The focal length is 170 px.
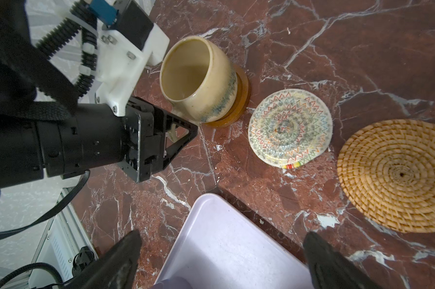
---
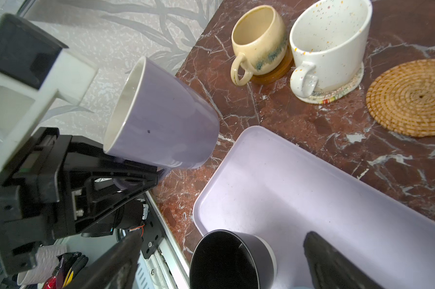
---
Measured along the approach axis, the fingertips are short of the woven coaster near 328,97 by 8.5 inches.
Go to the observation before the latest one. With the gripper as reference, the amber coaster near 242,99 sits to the right.
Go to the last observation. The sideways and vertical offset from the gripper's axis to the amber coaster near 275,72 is 4.7 inches to the right and 2.3 inches up.
